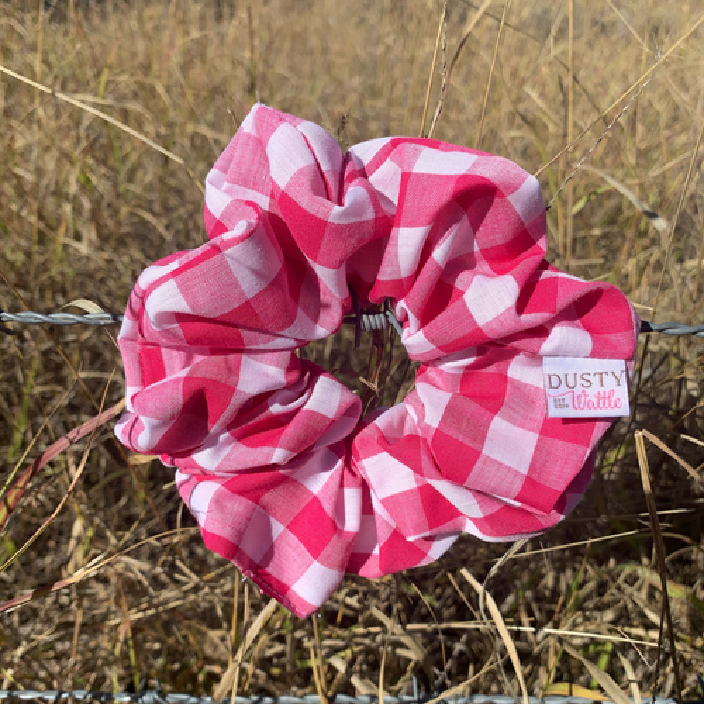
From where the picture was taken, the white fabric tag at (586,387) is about 20.1 centimetres away.
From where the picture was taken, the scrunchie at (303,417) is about 21.1 centimetres away.
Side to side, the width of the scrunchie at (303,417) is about 15.0 centimetres.
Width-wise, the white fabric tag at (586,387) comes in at 2.4 centimetres.
